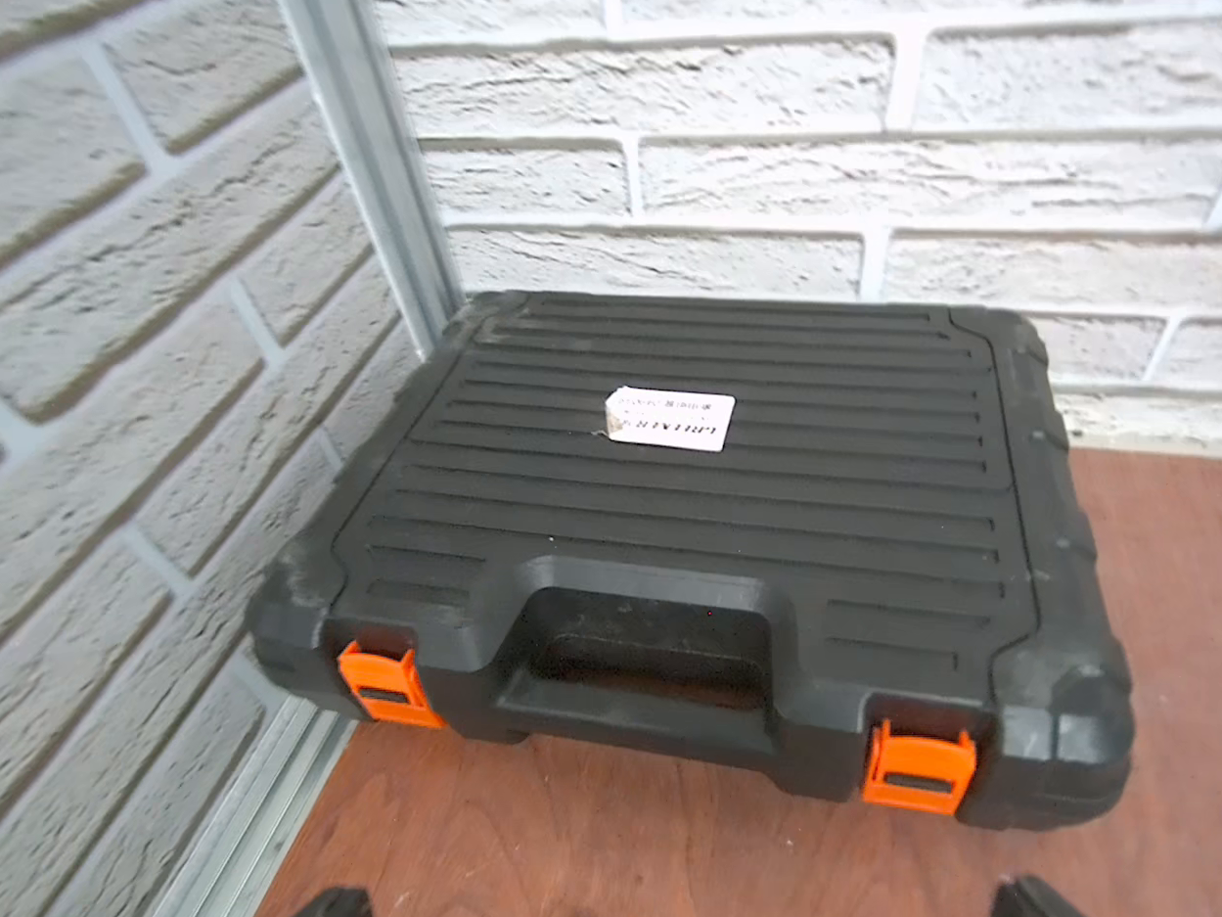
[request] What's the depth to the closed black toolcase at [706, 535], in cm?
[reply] Roughly 28.9 centimeters from the viewpoint.
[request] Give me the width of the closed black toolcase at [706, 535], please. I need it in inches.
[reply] roughly 13.7 inches
